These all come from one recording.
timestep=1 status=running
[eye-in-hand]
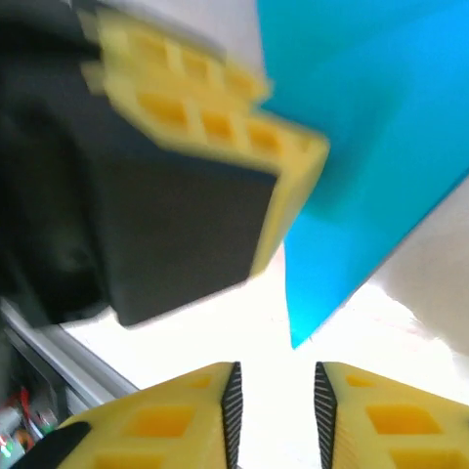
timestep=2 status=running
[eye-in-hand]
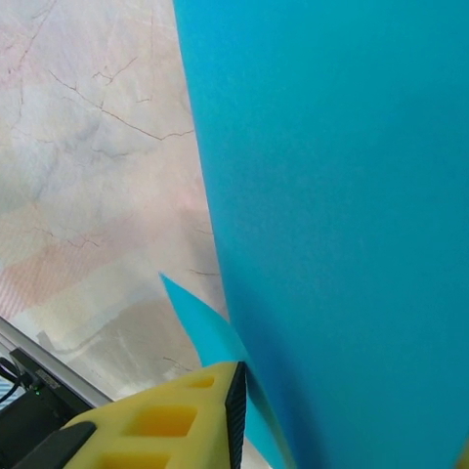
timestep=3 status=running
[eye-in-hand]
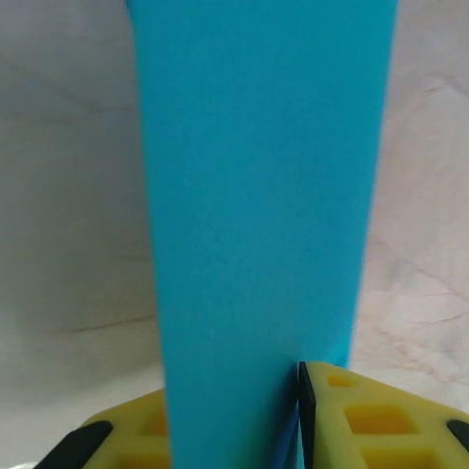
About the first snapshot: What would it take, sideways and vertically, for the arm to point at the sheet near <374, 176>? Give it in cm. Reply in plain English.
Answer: Just 2.6 cm right and 4.1 cm up.
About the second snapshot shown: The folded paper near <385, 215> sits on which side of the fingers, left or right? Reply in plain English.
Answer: Looks like right.
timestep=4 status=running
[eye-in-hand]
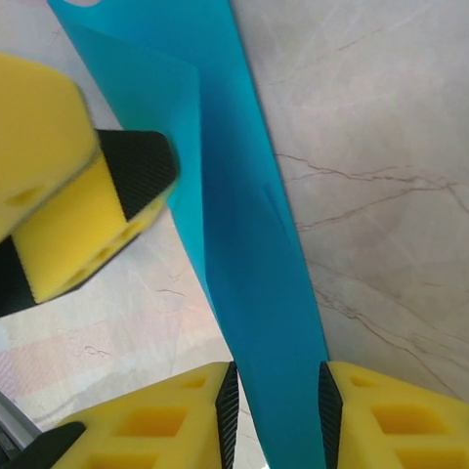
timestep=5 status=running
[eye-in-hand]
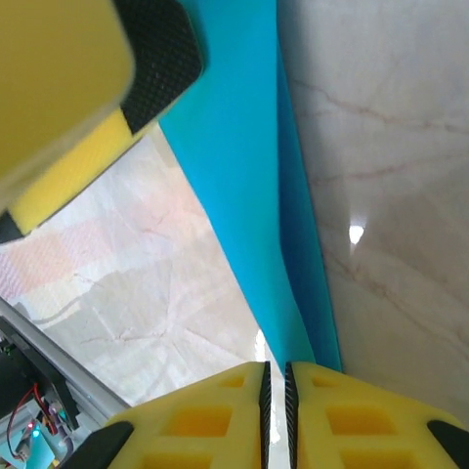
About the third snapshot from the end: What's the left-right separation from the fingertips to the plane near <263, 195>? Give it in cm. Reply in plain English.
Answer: Estimate: 0.4 cm left.
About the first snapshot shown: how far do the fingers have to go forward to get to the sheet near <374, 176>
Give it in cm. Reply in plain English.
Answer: 3.3 cm more.
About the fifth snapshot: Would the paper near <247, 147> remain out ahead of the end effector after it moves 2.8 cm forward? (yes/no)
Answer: No
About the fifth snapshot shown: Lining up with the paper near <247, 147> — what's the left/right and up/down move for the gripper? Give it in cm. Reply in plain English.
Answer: 0.7 cm left and 5.3 cm up, roughly.
